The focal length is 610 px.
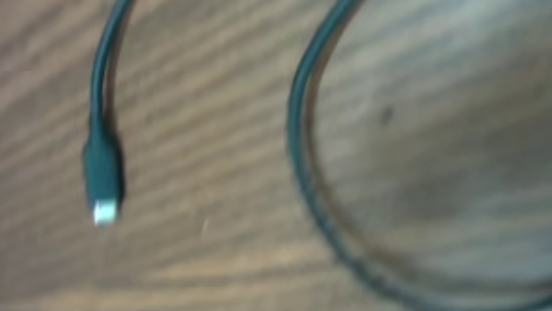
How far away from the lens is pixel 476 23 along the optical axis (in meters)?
0.171

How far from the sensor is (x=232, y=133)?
0.719ft

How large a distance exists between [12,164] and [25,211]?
2.0cm

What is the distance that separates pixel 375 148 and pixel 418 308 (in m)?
0.057

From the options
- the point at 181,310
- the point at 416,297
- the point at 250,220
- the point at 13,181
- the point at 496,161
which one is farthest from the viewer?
the point at 13,181

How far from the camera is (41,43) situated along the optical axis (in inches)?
9.84

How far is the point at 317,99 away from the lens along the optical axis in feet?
0.658

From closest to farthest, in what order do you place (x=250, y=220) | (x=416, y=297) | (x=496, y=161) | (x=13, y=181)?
1. (x=496, y=161)
2. (x=416, y=297)
3. (x=250, y=220)
4. (x=13, y=181)

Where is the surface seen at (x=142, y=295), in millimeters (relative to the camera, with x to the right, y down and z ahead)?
(-52, 56, 256)

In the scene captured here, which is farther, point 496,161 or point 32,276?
point 32,276

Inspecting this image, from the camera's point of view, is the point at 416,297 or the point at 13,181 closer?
the point at 416,297

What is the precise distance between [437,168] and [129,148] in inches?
4.65

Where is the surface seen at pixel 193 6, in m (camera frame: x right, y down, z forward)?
(-0.027, -0.050, 0.215)

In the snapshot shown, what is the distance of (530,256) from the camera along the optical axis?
178mm

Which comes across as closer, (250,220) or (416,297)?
(416,297)

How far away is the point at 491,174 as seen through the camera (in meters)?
0.178

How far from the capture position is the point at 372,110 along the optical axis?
193 mm

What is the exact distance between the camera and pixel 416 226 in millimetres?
194

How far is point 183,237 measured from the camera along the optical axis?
0.239 meters

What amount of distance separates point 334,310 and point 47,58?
0.144m

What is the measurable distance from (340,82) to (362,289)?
0.072 metres

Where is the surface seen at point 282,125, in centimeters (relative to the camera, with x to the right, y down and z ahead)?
(0.3, -1.0, 20.9)

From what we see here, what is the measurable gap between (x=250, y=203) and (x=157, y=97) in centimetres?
5.1
